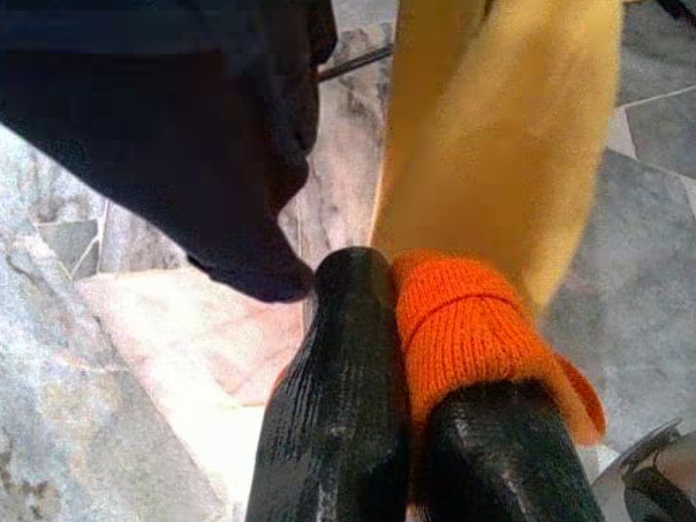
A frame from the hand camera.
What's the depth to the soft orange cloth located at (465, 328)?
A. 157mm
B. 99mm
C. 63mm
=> C.
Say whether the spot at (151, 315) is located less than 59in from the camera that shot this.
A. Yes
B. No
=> A.
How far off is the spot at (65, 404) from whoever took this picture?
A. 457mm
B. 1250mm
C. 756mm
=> C.
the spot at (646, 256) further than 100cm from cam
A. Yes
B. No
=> B.
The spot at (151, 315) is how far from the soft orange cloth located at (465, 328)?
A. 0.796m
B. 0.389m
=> A.
